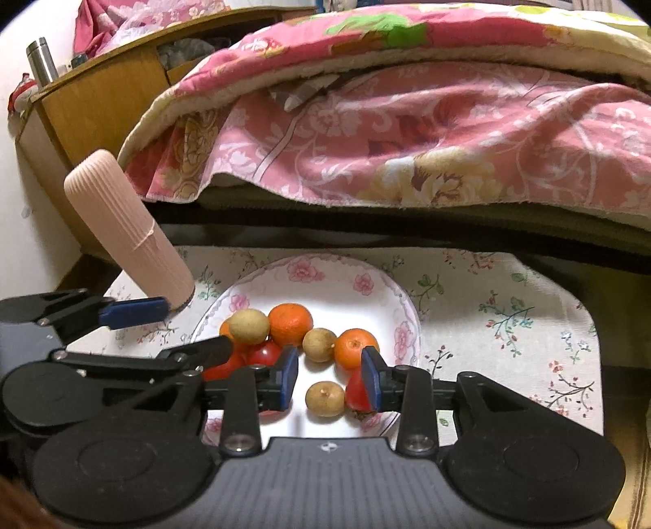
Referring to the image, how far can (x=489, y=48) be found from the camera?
14.4 cm

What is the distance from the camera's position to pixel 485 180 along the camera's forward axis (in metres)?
0.164

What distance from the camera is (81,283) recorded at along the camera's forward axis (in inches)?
33.42

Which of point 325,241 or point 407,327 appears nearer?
point 407,327

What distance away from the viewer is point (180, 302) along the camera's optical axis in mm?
308

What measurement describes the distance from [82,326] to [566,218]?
34.2 cm

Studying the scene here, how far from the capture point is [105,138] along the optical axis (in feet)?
1.677

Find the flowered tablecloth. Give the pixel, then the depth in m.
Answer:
(508, 309), 0.210 m

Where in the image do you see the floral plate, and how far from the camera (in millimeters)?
[326,272], 263 millimeters

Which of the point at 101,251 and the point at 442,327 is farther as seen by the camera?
the point at 101,251

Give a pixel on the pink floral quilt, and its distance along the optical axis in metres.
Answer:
(406, 134), 0.181 metres

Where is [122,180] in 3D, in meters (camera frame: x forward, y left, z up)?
(0.215, 0.185, 0.092)

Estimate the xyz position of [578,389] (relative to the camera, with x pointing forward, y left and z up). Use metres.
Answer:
(0.152, -0.180, -0.077)

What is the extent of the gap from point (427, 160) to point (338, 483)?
0.172 metres

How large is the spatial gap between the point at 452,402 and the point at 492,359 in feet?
0.444

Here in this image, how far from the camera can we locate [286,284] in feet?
0.893

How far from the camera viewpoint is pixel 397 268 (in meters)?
0.246

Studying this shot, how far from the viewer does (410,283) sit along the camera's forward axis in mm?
245

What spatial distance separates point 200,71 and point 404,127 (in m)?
0.199
